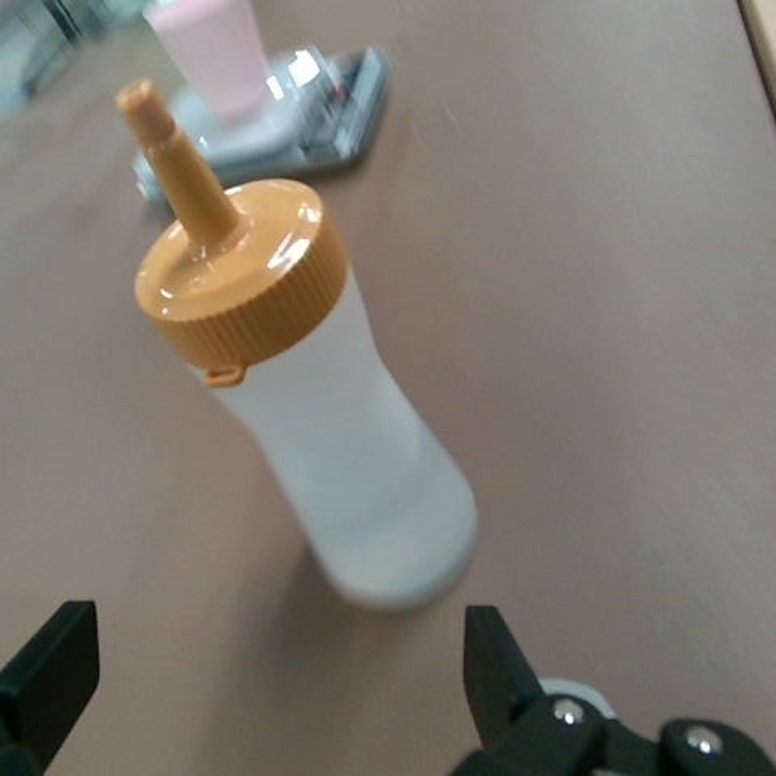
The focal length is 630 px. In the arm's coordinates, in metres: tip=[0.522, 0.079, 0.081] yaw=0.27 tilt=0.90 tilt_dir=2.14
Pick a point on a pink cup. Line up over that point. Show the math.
Pink cup: pixel (210, 36)
Spot straight below the gripper: (386, 707)
Offset right in the picture ≈ -0.060 m
Offset up in the picture ≈ 0.419 m
Picture right, in the arm's axes = (cos(yaw), sin(yaw)) = (cos(0.27), sin(0.27)) = (0.964, 0.267)
Picture up, in the arm's axes = (-sin(yaw), cos(yaw)) = (-0.267, 0.964)
Move = offset right × picture right + offset up × picture up = -0.060 × (0.964, 0.267) + 0.419 × (-0.267, 0.964) = (-0.170, 0.388) m
New position = tip + move = (0.522, 0.079) + (-0.170, 0.388) = (0.352, 0.467) m
Length of the move = √((-0.170)² + 0.388²) = 0.424 m
Already lined up (within 0.02 m)? 0.424 ≥ 0.02, so no
